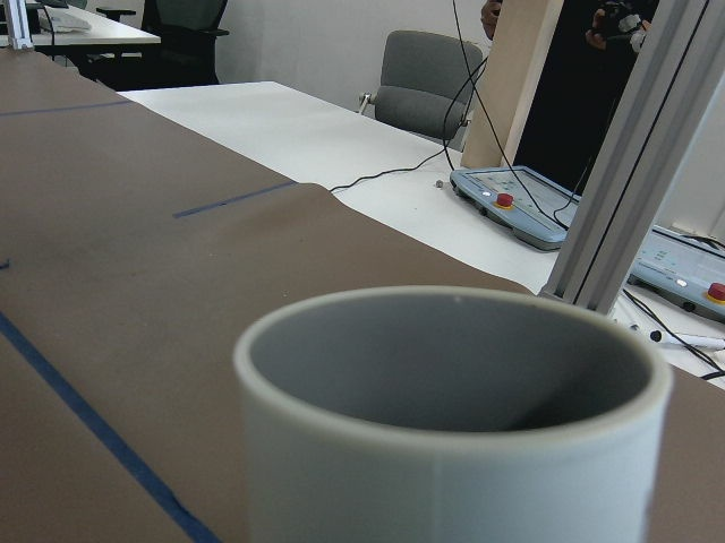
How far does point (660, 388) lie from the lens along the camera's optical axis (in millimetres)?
119

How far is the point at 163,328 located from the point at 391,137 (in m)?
1.005

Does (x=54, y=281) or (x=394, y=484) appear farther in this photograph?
(x=54, y=281)

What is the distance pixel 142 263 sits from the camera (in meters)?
0.506

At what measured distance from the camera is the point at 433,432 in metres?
0.082

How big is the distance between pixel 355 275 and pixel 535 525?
46.3 cm

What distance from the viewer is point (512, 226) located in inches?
36.11

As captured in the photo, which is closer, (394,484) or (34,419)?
(394,484)

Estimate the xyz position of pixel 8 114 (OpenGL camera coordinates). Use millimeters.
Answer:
(-531, 232, -778)

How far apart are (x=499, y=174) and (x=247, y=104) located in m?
0.686

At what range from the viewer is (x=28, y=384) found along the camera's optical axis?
1.174 feet

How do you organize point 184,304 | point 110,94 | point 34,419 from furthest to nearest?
point 110,94
point 184,304
point 34,419

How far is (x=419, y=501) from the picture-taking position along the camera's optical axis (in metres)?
0.085

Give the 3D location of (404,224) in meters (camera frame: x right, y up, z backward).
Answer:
(0.070, 0.078, -0.899)

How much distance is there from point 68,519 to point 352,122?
1.242 metres

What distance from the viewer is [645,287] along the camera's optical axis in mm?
826

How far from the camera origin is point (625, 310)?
0.766m

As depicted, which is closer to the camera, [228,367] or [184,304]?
[228,367]

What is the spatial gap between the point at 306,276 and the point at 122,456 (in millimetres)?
250

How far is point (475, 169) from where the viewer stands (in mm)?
1112

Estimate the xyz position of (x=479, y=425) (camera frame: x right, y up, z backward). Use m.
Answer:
(0.033, -0.045, -0.150)

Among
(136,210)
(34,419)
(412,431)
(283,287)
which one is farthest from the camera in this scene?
(136,210)

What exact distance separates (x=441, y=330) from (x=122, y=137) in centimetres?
76.3
